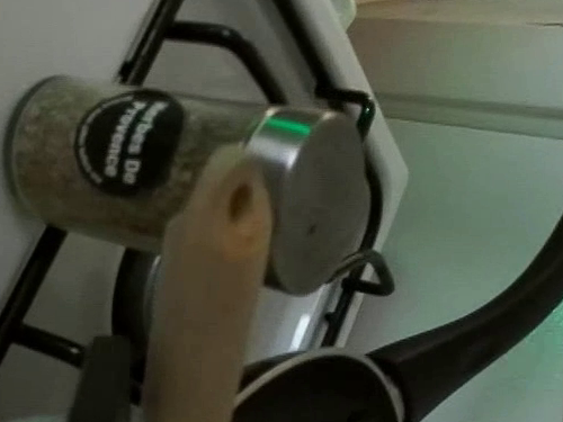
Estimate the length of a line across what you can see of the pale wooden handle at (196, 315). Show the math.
True span ~ 1.9 cm
Edges: (153, 309), (250, 324)
Apparent span = sqrt((250 - 153)**2 + (324 - 309)**2) = 98 px
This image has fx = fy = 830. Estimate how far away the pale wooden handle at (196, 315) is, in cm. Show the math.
Depth = focal length * true span / apparent span = 830 * 1.9 / 98 = 16.1 cm
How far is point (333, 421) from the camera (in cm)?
33.6
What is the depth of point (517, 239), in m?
0.532
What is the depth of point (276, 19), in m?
0.340
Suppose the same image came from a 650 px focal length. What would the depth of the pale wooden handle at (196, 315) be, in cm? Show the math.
Depth = focal length * true span / apparent span = 650 * 1.9 / 98 = 12.6 cm
